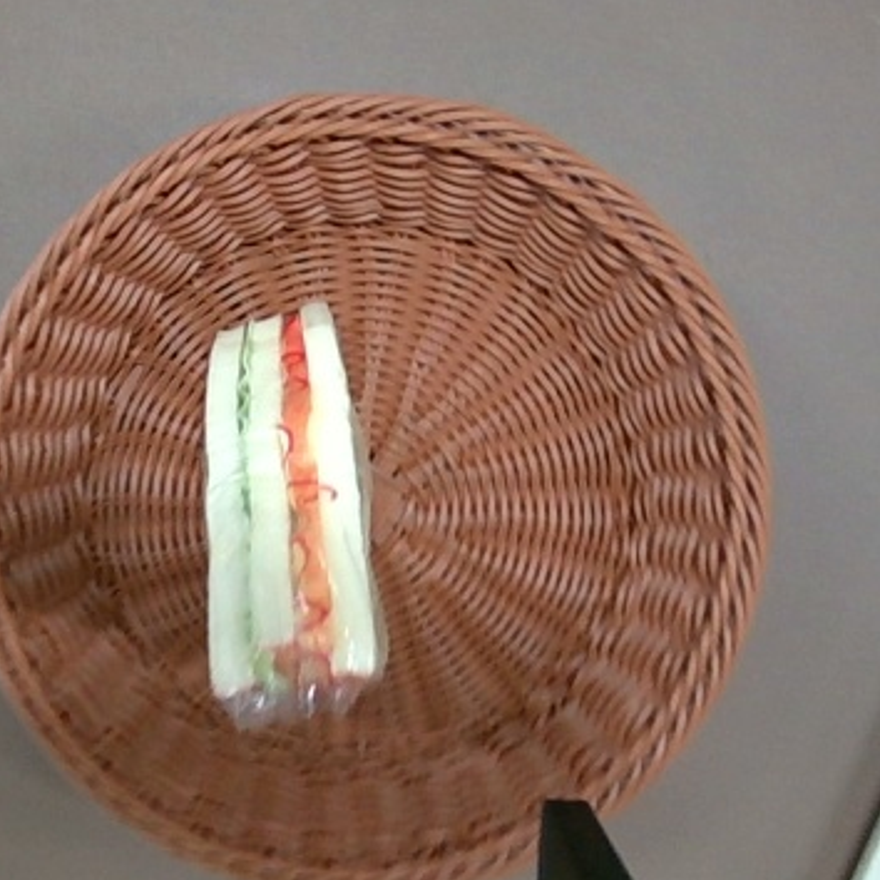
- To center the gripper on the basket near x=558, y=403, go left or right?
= right
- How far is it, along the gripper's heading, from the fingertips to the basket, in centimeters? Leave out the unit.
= 22.8
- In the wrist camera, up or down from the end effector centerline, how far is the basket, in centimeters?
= up 5.5
